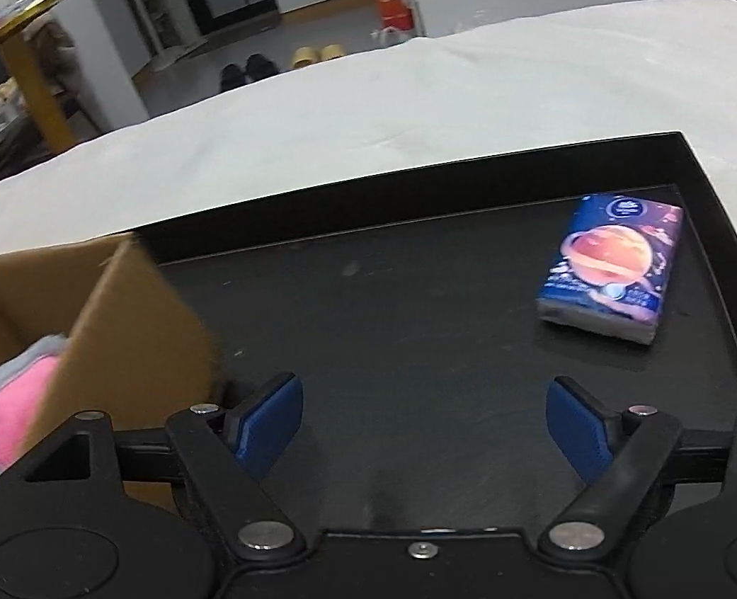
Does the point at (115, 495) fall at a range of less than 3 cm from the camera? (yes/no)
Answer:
no
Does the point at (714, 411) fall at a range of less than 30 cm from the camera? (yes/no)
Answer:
yes
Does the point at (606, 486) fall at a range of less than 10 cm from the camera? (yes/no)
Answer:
yes
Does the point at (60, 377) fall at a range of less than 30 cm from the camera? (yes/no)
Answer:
yes
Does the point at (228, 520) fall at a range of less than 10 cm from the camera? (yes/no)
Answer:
yes
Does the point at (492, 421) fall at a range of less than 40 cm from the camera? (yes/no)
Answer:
yes
